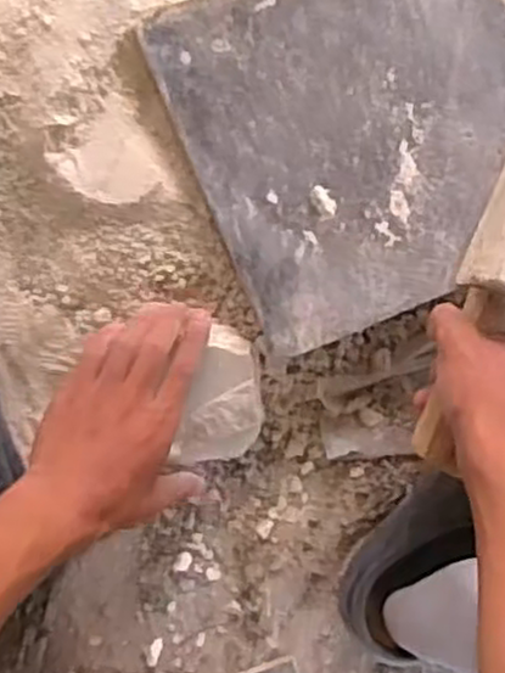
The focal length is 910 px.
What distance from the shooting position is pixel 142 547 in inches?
26.84

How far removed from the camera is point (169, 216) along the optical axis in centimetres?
62.6

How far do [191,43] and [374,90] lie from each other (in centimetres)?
12.3

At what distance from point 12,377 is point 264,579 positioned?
233 millimetres

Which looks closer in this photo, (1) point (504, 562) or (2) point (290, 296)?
(1) point (504, 562)

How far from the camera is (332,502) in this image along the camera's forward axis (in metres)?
0.673

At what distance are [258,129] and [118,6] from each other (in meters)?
0.116

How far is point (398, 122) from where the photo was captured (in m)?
0.612

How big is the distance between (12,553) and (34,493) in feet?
0.239

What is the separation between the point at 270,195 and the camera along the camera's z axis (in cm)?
61.1

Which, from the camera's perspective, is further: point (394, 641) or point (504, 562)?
point (394, 641)

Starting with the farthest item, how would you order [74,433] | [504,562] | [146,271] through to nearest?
[146,271] → [74,433] → [504,562]

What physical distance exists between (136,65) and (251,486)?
1.009 ft

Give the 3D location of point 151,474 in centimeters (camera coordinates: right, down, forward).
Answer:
(-6.5, 8.9, 59.1)

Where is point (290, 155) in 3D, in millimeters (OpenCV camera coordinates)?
(26, -121, 613)

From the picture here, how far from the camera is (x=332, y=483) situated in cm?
67.6

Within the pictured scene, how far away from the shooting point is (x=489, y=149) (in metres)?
0.615

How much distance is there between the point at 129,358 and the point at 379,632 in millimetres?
262

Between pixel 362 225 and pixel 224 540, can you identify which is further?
pixel 224 540

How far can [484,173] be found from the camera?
614mm

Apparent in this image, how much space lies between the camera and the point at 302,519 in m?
0.676

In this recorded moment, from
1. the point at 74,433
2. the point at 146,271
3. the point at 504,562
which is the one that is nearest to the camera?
the point at 504,562

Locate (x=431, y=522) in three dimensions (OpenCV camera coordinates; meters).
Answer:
(0.125, 0.130, 0.622)
